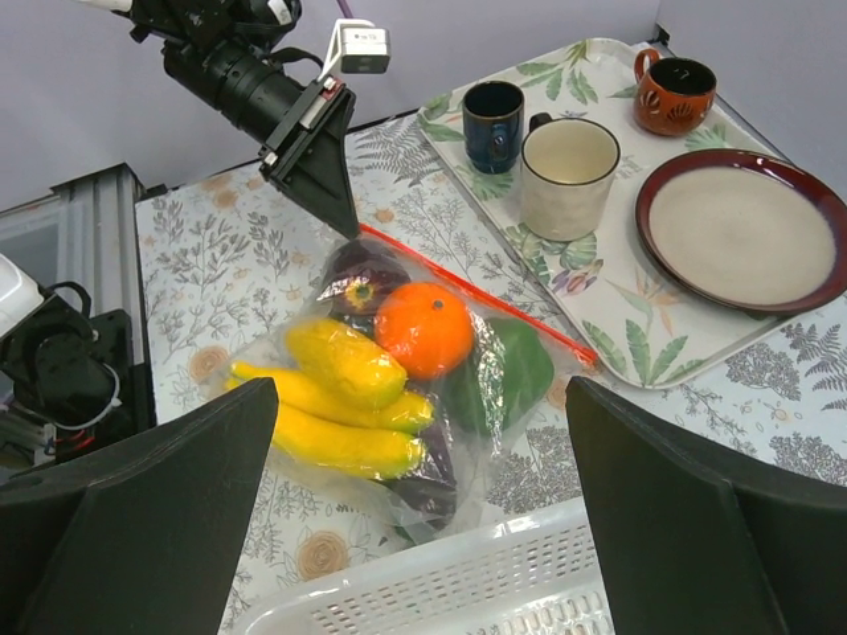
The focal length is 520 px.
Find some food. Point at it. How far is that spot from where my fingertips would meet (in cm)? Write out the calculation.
Where the fingertips would meet: at (419, 390), depth: about 14.9 cm
Food: at (425, 327), depth: about 37.5 cm
Ahead = object depth - fingertip depth = 37.5 - 14.9 = 22.6 cm
Right of the fingertips: about 0.2 cm
Down from the fingertips: about -1.6 cm
Straight-line distance = sqrt(ahead^2 + right^2 + down^2) = sqrt(22.6^2 + 0.2^2 + (-1.6)^2) = 22.7 cm
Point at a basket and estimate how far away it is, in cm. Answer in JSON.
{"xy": [519, 576], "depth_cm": 35.1}
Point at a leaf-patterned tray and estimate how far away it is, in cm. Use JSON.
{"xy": [657, 336], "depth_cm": 47.0}
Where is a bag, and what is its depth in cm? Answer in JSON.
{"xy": [410, 376], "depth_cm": 37.6}
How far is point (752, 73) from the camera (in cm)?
60.4
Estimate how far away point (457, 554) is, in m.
0.300
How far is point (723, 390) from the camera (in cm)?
44.4
